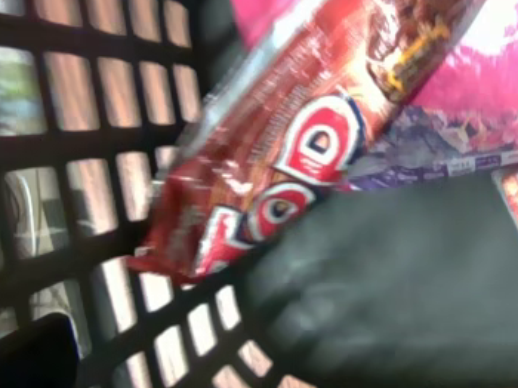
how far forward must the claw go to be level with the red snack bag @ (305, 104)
approx. 0.086 metres
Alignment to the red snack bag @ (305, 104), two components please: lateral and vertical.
right by 0.001 metres, up by 0.021 metres
